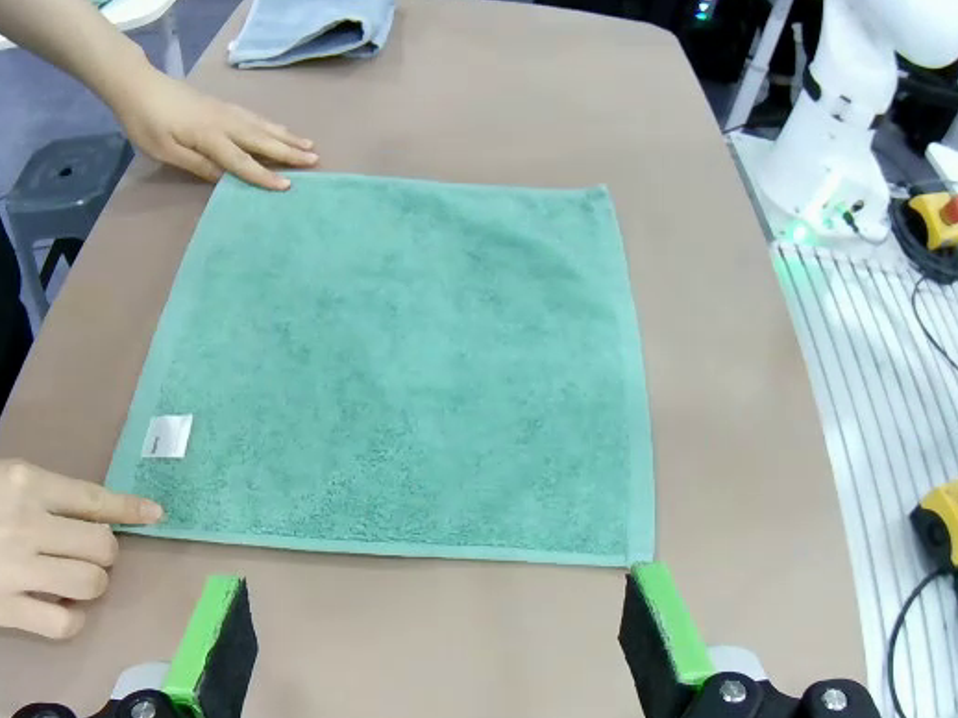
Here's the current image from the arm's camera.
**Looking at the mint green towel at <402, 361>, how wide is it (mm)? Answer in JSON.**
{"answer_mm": 350}

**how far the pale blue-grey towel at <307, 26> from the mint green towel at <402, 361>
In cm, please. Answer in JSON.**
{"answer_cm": 49.3}

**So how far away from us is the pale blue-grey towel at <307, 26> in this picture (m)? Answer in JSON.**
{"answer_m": 0.693}

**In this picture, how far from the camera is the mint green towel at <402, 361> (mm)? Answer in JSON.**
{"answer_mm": 454}

